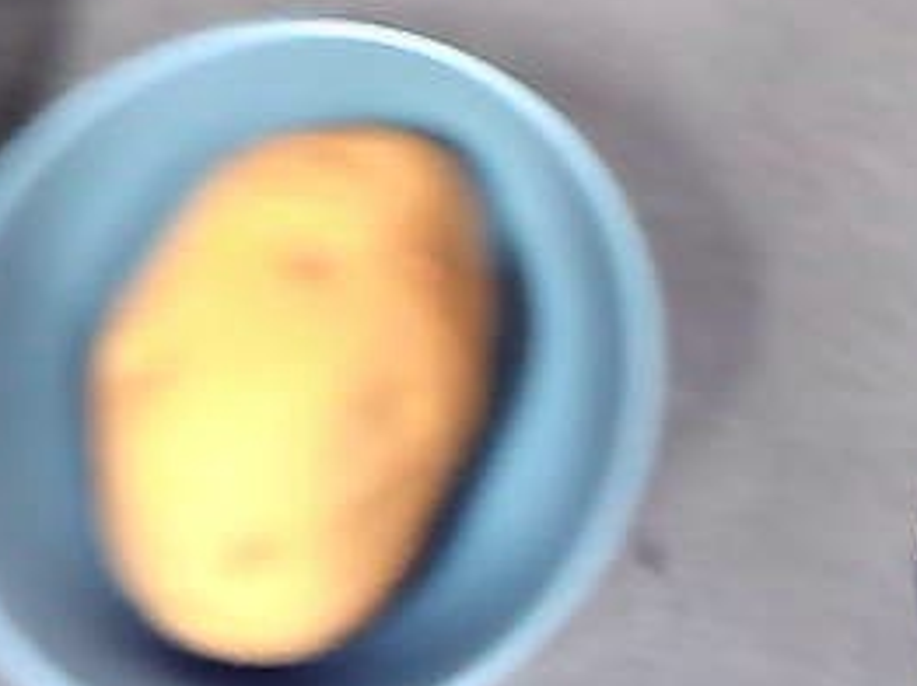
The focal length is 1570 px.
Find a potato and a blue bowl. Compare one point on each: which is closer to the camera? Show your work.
Potato: at (288, 362), depth ≈ 25.3 cm
Blue bowl: at (47, 232), depth ≈ 28.3 cm
Comparison: 25.3 < 28.3
Closer to the camera: potato
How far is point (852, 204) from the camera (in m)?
0.31
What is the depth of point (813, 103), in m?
0.31
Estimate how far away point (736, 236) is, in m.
0.31
